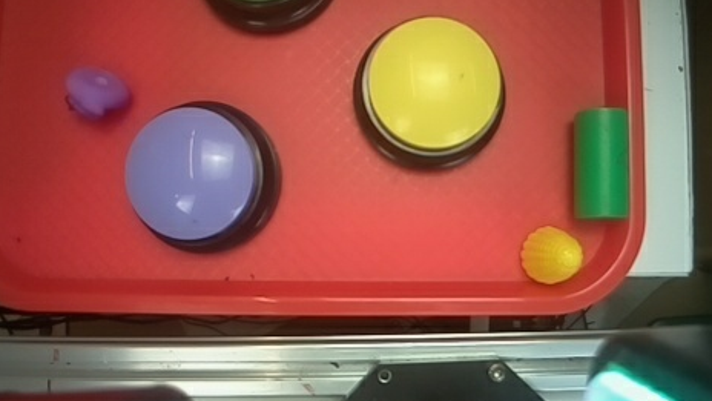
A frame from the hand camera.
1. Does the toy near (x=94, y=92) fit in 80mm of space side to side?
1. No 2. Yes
2. Yes
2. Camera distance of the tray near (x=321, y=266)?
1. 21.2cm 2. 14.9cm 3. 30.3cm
3. 30.3cm
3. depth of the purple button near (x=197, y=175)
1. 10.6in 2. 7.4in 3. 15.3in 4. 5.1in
1. 10.6in
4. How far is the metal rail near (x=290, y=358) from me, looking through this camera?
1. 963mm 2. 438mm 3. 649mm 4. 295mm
4. 295mm
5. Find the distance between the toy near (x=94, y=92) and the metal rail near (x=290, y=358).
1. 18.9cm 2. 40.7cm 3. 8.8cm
1. 18.9cm
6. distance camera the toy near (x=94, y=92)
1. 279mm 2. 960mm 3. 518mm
1. 279mm
